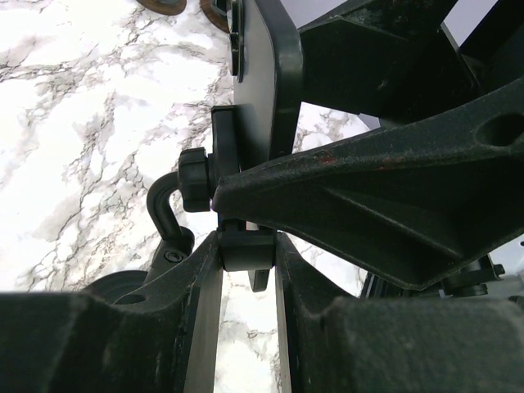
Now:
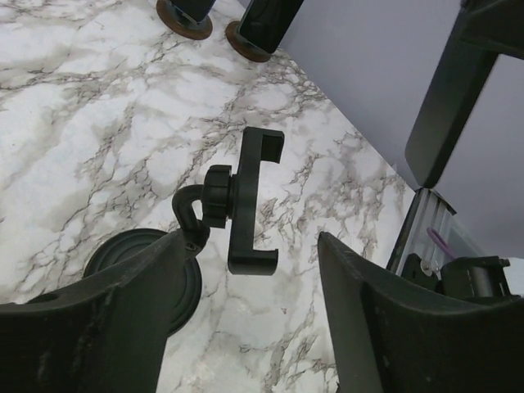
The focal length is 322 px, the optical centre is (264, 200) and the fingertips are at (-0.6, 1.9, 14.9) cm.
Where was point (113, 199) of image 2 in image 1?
[105, 200]
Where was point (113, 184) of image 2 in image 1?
[103, 185]
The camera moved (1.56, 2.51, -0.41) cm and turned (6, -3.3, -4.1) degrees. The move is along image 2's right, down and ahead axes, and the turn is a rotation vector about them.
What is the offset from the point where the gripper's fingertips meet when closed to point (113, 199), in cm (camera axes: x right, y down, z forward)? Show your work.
In image 1: (105, 200)
Lens distortion: small
Corrected for the turn = (105, 200) rotated by (-6, 3.3, 4.1) degrees = (126, 223)
Parallax in y = 223 − 199 = 24 px
Pixels from centre = 223 − 200 = 23 px
Depth = (focal length × move down − pixels from centre × move ahead) / parallax = (322 × 2.51 − 23 × (-0.41)) / 24 = (808.22 − (-9.43)) / 24 = 817.65 / 24 = 34.1 cm
Right of the camera ≈ -16.1 cm
Down from the camera ≈ -0.1 cm
From the fingertips = (right, down, depth) − fingertips = (-16.1, -0.1, 34.1) − (-0.6, 1.9, 14.9) = (-15.5, -2.0, 19.2) cm
Between the fingers? no
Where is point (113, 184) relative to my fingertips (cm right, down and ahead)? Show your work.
In image 1: (103, 185)
Lens distortion: small
Corrected for the turn = (103, 185) rotated by (-6, 3.3, 4.1) degrees = (126, 208)
Parallax in y = 208 − 184 = 24 px
Pixels from centre = 208 − 200 = 8 px
Depth = (focal length × move down − pixels from centre × move ahead) / parallax = (322 × 2.51 − 8 × (-0.41)) / 24 = (808.22 − (-3.28)) / 24 = 811.5 / 24 = 33.8 cm
Right of the camera ≈ -16.0 cm
Down from the camera ≈ -1.7 cm
From the fingertips = (right, down, depth) − fingertips = (-16.0, -1.7, 33.8) − (-0.6, 1.9, 14.9) = (-15.4, -3.6, 18.9) cm
Between the fingers? no
